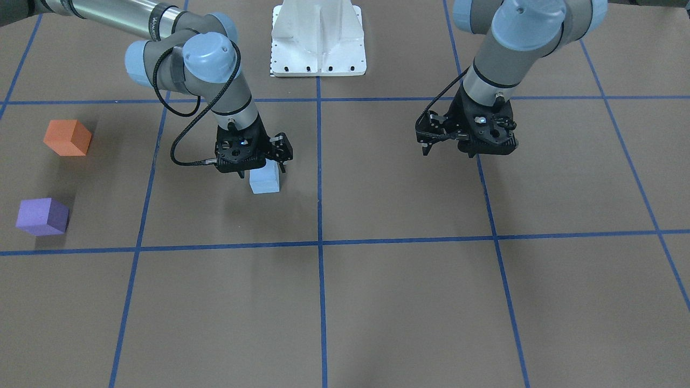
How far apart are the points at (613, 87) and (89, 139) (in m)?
1.41
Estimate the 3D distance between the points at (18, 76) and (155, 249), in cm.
64.0
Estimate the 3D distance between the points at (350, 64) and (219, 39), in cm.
53.0
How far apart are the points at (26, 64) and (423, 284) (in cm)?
117.7
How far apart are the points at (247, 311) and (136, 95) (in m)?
0.64
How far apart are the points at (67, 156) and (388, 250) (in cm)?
78.8
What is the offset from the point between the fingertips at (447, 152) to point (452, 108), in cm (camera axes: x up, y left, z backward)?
5.9, 2.3, 11.7
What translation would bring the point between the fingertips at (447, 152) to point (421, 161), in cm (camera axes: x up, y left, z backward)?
0.2, 0.8, -21.0
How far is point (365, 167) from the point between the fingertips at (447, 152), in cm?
24.8
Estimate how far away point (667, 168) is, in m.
0.96
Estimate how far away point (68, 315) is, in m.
0.75
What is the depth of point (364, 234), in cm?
84.7
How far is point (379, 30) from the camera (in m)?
1.12
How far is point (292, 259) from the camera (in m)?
0.81
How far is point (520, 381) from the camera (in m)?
0.73
